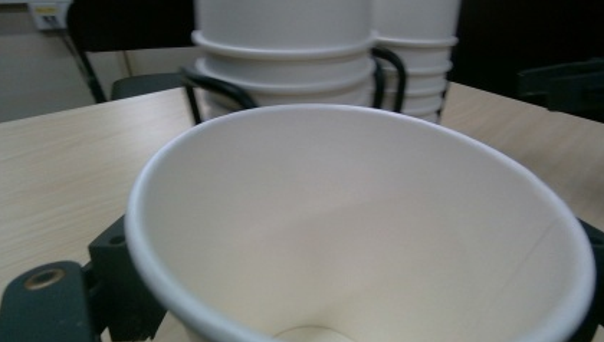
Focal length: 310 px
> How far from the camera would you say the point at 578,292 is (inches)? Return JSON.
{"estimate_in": 2.0}
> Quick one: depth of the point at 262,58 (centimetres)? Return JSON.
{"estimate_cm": 12.2}
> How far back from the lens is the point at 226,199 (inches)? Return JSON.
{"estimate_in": 3.6}
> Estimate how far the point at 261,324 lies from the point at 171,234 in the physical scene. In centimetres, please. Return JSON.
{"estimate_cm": 7.1}
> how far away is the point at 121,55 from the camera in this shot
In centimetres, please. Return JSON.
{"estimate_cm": 136.6}
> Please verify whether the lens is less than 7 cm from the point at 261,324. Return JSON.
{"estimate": false}
